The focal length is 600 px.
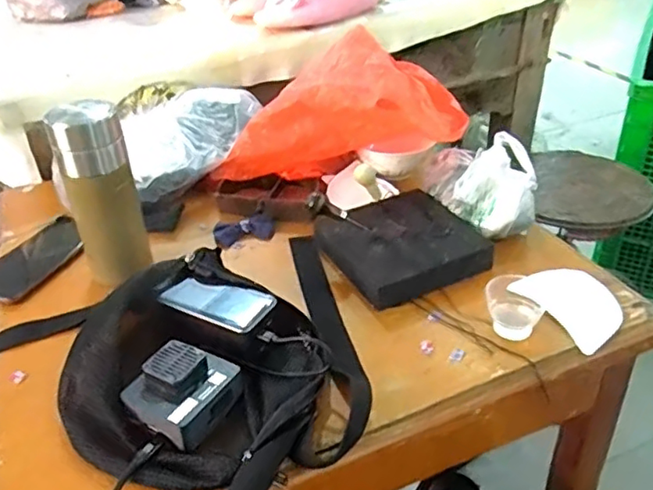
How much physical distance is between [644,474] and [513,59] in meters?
0.83

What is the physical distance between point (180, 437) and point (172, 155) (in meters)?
0.43

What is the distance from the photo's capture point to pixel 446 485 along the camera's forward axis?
66.8cm

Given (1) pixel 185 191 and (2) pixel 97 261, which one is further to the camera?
(1) pixel 185 191

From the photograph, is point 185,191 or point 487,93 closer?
point 185,191

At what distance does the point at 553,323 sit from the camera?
0.58 meters

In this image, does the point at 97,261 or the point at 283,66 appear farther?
the point at 283,66

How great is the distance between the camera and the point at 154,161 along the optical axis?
2.620ft

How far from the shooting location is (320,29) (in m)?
0.97

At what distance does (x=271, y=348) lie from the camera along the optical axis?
0.56m

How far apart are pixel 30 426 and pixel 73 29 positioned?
0.79 metres

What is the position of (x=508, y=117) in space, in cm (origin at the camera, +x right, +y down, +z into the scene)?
(39.1, -27.5, 129.5)

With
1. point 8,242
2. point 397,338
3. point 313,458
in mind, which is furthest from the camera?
point 8,242

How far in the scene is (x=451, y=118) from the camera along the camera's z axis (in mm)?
754

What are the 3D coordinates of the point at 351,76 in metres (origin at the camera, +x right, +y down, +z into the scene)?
(0.031, -0.210, 0.748)

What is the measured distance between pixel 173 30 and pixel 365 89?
0.47m

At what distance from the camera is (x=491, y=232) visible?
0.68 metres

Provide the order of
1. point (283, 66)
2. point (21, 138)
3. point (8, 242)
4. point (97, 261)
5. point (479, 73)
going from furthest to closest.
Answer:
1. point (479, 73)
2. point (283, 66)
3. point (21, 138)
4. point (8, 242)
5. point (97, 261)

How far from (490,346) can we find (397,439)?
13.0 centimetres

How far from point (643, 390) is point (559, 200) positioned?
1.529 ft

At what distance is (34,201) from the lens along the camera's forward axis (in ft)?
2.78

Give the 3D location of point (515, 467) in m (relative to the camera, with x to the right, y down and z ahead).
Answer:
(0.345, 0.407, 1.100)

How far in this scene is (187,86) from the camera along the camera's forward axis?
90.2 cm
